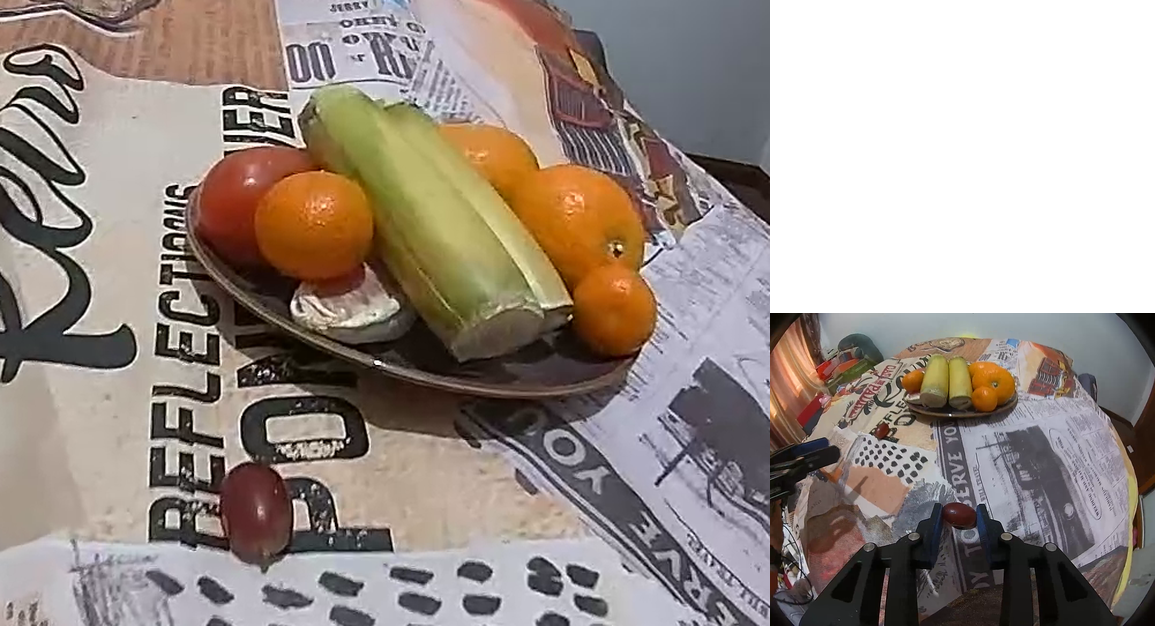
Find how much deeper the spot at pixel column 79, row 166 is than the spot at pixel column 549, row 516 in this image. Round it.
around 11 centimeters

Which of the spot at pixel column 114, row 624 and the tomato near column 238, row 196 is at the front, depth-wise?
the spot at pixel column 114, row 624

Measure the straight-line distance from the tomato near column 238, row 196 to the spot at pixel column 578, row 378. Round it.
around 13 centimeters

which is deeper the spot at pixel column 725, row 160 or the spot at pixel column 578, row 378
the spot at pixel column 725, row 160

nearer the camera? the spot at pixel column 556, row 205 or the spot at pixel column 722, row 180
the spot at pixel column 556, row 205

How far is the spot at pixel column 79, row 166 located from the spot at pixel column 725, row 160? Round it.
around 221 centimeters

